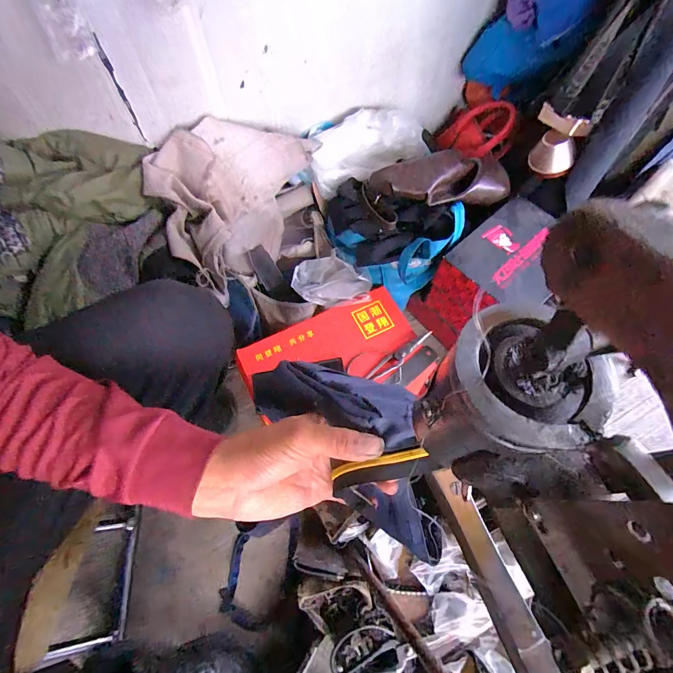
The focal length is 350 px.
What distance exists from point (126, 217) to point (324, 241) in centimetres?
31.7

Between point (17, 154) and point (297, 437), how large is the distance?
50.1cm

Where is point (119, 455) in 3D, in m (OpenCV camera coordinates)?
(-0.157, 0.085, 0.256)

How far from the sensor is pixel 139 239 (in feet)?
1.701

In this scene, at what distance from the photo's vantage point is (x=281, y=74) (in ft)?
1.835

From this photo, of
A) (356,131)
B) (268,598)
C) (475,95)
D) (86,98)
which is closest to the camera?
(86,98)

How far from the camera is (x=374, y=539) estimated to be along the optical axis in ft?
1.730

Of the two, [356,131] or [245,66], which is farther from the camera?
[356,131]

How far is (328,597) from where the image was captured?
542mm

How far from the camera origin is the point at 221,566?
1.890 feet

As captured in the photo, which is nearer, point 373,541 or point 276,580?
point 373,541

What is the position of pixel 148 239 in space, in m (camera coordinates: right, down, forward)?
(-0.276, -0.143, 0.522)

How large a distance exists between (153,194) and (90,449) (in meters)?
0.425

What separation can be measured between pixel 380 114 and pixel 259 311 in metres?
0.424

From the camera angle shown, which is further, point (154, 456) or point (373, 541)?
point (373, 541)

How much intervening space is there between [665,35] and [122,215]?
2.411 ft

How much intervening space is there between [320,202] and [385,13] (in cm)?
31.3

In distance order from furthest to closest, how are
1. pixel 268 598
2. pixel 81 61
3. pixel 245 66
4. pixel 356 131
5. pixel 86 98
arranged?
1. pixel 356 131
2. pixel 268 598
3. pixel 245 66
4. pixel 86 98
5. pixel 81 61

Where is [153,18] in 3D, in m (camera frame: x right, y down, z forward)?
(-0.210, -0.364, 0.406)

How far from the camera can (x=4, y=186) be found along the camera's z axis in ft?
1.379

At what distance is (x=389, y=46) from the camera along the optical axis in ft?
2.070

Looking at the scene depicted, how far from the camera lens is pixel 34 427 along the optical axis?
26.0 cm

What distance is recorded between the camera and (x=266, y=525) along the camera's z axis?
1.999 ft
